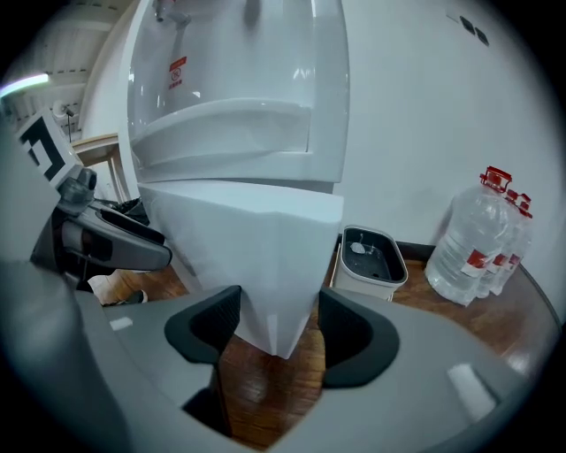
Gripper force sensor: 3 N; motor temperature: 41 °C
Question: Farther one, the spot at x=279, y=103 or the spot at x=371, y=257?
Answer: spot at x=371, y=257

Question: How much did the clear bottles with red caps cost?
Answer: Can't tell from the photo.

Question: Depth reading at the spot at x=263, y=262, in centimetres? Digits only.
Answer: 7.5

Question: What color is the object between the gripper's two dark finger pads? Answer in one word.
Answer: White

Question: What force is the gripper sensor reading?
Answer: The gripper force sensor reads 3 N.

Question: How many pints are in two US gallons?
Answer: 16 US pints

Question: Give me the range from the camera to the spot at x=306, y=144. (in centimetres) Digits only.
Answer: 8.8

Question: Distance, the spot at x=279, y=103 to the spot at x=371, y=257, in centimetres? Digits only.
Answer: 43.7

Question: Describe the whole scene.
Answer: A gripper with dark finger pads is in front of a glossy white appliance that has a small red label on it. To the right, an open bin and several large clear bottles with red caps stand on a brown wood-look floor against a white wall. Another gripper or robot arm part is visible on the left.

